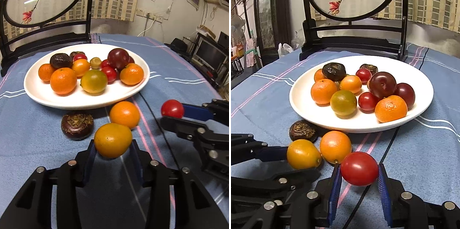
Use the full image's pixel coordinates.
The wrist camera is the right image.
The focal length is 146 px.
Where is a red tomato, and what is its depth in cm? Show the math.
Pixel: (359, 168)
Edges: (340, 168), (378, 168)
Size in pixels = 378 - 340 = 38 px
Physical size ~ 3.0 cm
Depth = focal length * physical size / size in pixels = 146 * 3.0 / 38 = 11.5 cm
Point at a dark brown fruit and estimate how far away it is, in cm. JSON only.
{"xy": [301, 131], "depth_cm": 18.6}
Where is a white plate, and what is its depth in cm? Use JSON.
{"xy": [425, 97], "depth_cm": 21.2}
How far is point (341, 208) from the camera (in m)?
0.136
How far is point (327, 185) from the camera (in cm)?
9.0
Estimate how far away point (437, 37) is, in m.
0.755
